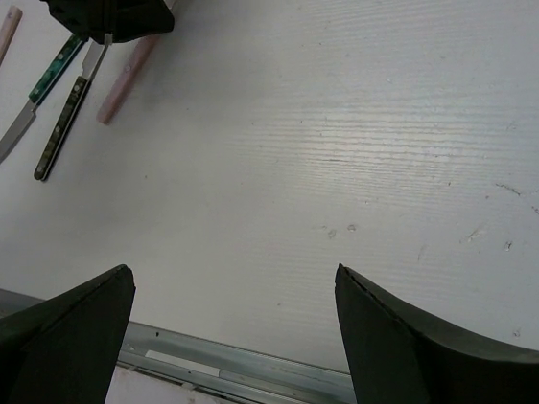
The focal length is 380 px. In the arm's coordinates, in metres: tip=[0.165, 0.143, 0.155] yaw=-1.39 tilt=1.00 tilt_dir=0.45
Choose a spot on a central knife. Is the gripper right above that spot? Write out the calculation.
Central knife: at (73, 45)
Going straight down, the gripper lands at: (315, 267)
Error right in the picture ≈ -0.243 m
Error up in the picture ≈ 0.218 m
Picture right, in the arm's axes = (cos(yaw), sin(yaw)) = (cos(-1.39), sin(-1.39)) = (0.180, -0.984)
Picture up, in the arm's axes = (-sin(yaw), cos(yaw)) = (0.984, 0.180)
Move = error right × picture right + error up × picture up = -0.243 × (0.180, -0.984) + 0.218 × (0.984, 0.180) = (0.171, 0.278) m
Target = tip + move = (0.165, 0.143) + (0.171, 0.278) = (0.336, 0.421) m
Length of the move = √(0.171² + 0.278²) = 0.326 m
Lined up (within 0.02 m)? 0.326 ≥ 0.02, so no
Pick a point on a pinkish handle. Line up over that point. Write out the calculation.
Pinkish handle: at (13, 16)
Going straight down, the gripper lands at: (315, 267)
Error right in the picture ≈ -0.332 m
Error up in the picture ≈ 0.270 m
Picture right, in the arm's axes = (cos(yaw), sin(yaw)) = (cos(-1.39), sin(-1.39)) = (0.180, -0.984)
Picture up, in the arm's axes = (-sin(yaw), cos(yaw)) = (0.984, 0.180)
Move = error right × picture right + error up × picture up = -0.332 × (0.180, -0.984) + 0.270 × (0.984, 0.180) = (0.206, 0.375) m
Target = tip + move = (0.165, 0.143) + (0.206, 0.375) = (0.371, 0.518) m
Length of the move = √(0.206² + 0.375²) = 0.428 m
Lined up before moving (within 0.02 m)? 0.428 ≥ 0.02, so no
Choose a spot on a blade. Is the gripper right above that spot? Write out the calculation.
Blade: at (26, 117)
Going straight down, the gripper lands at: (315, 267)
Error right in the picture ≈ -0.312 m
Error up in the picture ≈ 0.155 m
Picture right, in the arm's axes = (cos(yaw), sin(yaw)) = (cos(-1.39), sin(-1.39)) = (0.180, -0.984)
Picture up, in the arm's axes = (-sin(yaw), cos(yaw)) = (0.984, 0.180)
Move = error right × picture right + error up × picture up = -0.312 × (0.180, -0.984) + 0.155 × (0.984, 0.180) = (0.096, 0.335) m
Target = tip + move = (0.165, 0.143) + (0.096, 0.335) = (0.261, 0.478) m
Length of the move = √(0.096² + 0.335²) = 0.348 m
Lined up (within 0.02 m)? 0.348 ≥ 0.02, so no
